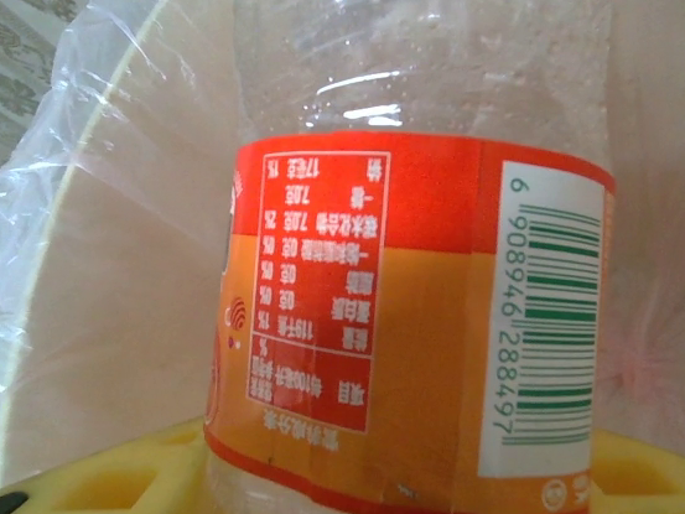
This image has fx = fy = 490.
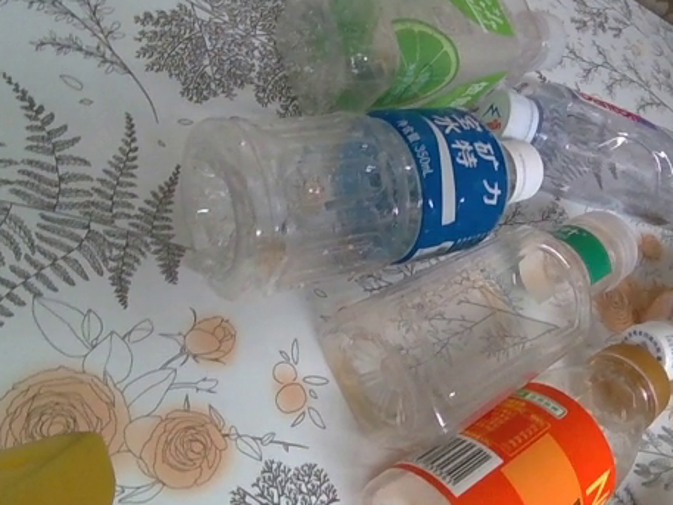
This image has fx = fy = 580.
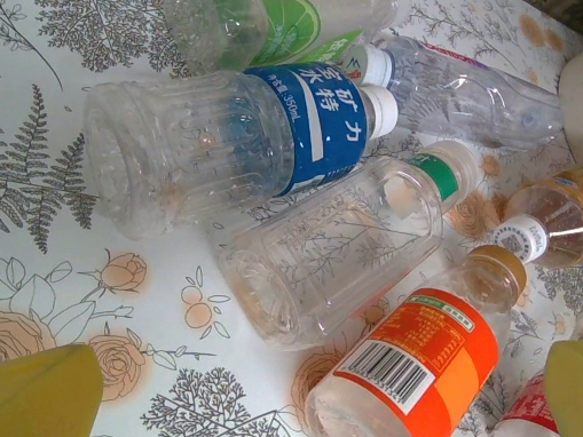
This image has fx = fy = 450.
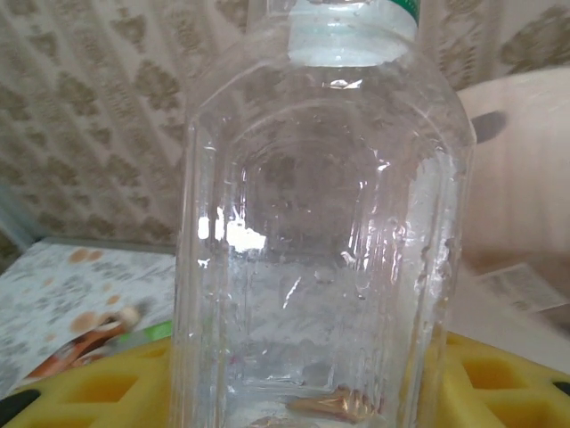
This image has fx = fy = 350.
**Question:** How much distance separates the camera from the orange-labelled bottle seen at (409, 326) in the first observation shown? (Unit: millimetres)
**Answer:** Estimated at 53 mm.

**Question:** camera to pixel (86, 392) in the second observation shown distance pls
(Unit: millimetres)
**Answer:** 200 mm, roughly.

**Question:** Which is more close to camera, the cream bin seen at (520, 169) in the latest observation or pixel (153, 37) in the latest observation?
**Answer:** Should be the cream bin seen at (520, 169) in the latest observation.

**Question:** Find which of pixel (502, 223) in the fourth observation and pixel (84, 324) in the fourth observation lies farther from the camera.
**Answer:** Pixel (84, 324) in the fourth observation sits farther back.

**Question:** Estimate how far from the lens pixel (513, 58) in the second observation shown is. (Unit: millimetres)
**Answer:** Approximately 269 mm.

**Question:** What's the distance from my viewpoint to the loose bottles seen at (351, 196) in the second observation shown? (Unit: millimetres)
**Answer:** It's about 198 mm away.

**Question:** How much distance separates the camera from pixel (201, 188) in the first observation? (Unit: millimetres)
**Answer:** Around 141 mm.

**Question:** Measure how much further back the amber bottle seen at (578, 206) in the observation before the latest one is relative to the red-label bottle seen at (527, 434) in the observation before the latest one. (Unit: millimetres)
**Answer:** Something like 43 mm.

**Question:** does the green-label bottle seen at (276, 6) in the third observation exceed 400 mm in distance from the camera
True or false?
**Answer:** false

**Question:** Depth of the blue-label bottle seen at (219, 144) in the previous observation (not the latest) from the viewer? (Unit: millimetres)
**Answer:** It's roughly 179 mm from the lens.

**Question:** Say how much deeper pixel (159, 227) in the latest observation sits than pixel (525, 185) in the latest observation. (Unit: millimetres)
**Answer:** Roughly 339 mm.

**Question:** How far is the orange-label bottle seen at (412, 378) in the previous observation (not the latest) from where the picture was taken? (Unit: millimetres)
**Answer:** Somewhere near 186 mm.

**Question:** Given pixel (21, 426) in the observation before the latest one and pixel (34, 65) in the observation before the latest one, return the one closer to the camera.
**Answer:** Going with pixel (21, 426) in the observation before the latest one.

